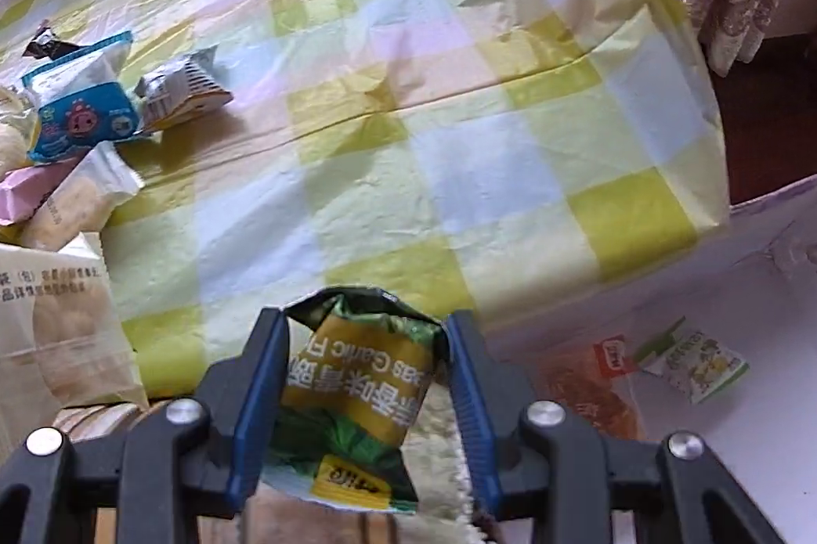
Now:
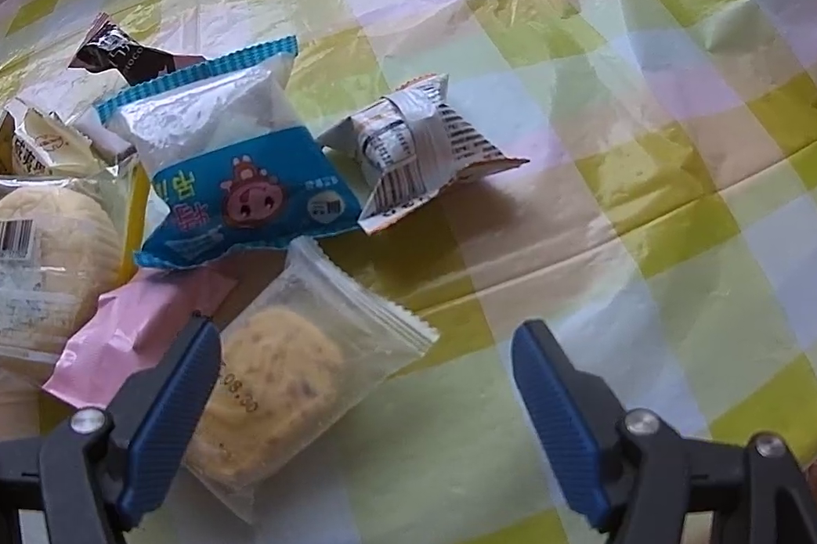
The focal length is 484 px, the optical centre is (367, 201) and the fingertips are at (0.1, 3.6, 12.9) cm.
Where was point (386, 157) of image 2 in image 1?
[150, 95]
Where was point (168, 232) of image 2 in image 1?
[42, 140]
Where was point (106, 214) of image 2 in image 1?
[20, 134]
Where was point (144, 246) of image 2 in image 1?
[34, 149]
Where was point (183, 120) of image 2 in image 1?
[57, 82]
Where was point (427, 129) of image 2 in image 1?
[175, 78]
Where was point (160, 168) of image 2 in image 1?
[40, 107]
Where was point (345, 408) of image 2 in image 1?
[100, 226]
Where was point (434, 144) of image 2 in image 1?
[178, 86]
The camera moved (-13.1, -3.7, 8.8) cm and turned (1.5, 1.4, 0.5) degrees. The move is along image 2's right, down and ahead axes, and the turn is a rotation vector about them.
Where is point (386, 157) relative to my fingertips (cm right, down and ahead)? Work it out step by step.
Match in image 1: (150, 95)
Lens distortion: too large to triangulate
Depth by eye ≈ 15.1 cm
Right of the camera = (x - centre x) × depth / focal length = (386 - 367) × 15.1 / 484 = 0.6 cm
Down from the camera = (y - centre y) × depth / focal length = (157 - 201) × 15.1 / 484 = -1.4 cm
From the fingertips = (right, down, depth) - fingertips = (0.6, -1.4, 15.1) - (0.1, 3.6, 12.9) = (0.5, -5.0, 2.2) cm
Would closing now pinch that exact spot? no
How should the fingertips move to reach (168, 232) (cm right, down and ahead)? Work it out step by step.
Match in image 1: (42, 140)
Lens distortion: too large to triangulate
Depth by eye ≈ 13.7 cm
Right of the camera ≈ -6.0 cm
Down from the camera ≈ 0.9 cm
From the fingertips = (right, down, depth) - fingertips = (-6.0, 0.9, 13.7) - (0.1, 3.6, 12.9) = (-6.1, -2.7, 0.8) cm
Would closing now pinch that exact spot? no
